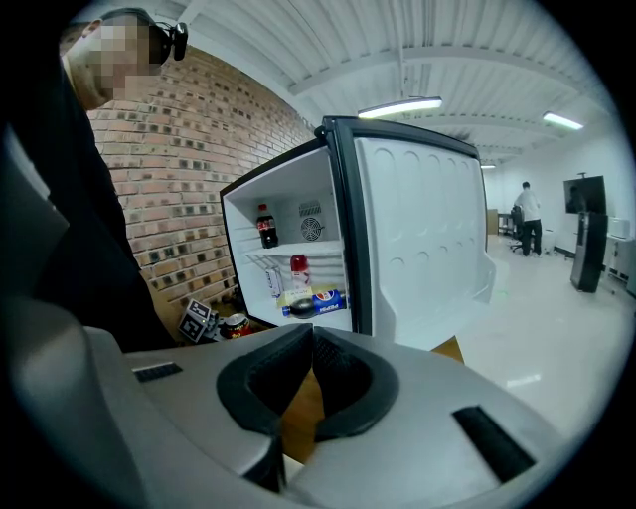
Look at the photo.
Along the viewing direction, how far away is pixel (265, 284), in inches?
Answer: 21.1 in or so.
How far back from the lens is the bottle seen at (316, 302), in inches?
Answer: I'd say 16.2 in.
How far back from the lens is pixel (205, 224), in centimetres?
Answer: 65.0 cm or so.
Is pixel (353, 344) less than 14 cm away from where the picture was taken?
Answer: Yes.
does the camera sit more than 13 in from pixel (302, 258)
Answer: Yes.
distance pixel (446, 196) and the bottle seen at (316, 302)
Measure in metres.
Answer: The distance is about 0.406 m.
